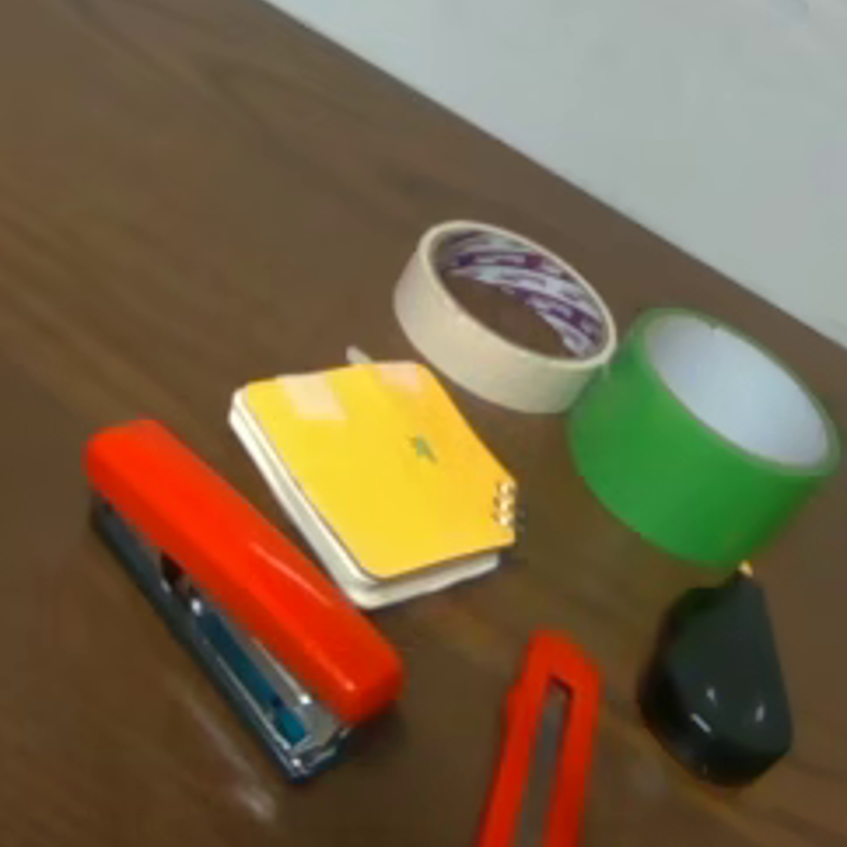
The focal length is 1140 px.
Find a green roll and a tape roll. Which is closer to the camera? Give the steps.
Green roll: at (701, 428), depth ≈ 38.3 cm
Tape roll: at (512, 376), depth ≈ 42.7 cm
Depths: 38.3 < 42.7
Closer: green roll
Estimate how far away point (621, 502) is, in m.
0.408
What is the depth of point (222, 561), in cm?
27.9
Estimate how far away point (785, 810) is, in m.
0.337
